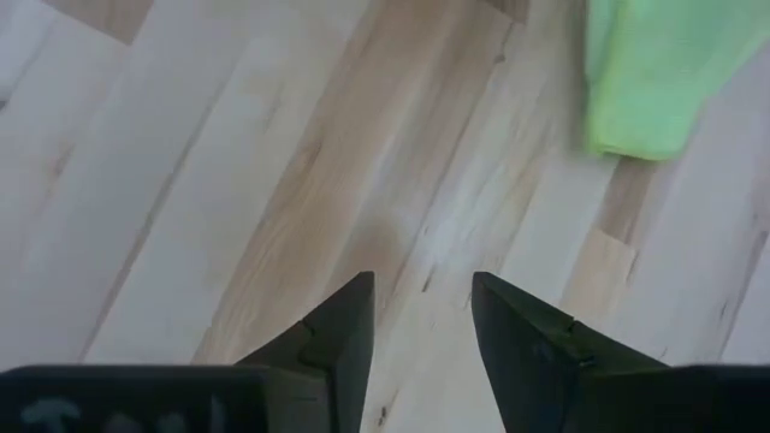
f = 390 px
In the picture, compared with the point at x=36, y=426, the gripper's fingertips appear higher.
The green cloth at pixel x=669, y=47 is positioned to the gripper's right.
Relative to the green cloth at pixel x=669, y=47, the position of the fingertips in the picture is lower.
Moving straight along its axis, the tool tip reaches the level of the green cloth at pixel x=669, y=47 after 6 in.
